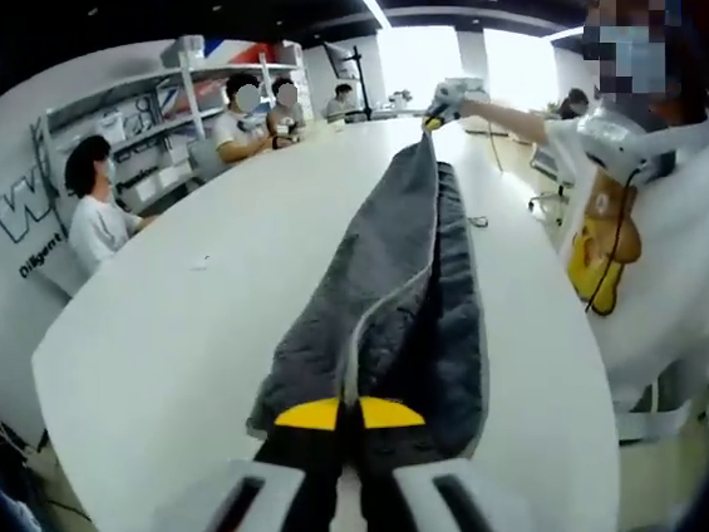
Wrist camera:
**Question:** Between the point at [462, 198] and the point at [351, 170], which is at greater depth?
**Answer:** The point at [351, 170]

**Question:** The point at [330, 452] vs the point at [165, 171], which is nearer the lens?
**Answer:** The point at [330, 452]

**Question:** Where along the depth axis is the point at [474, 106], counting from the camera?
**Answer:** Approx. 58.0 centimeters

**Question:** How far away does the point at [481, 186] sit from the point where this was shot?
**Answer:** Approx. 51.4 centimeters

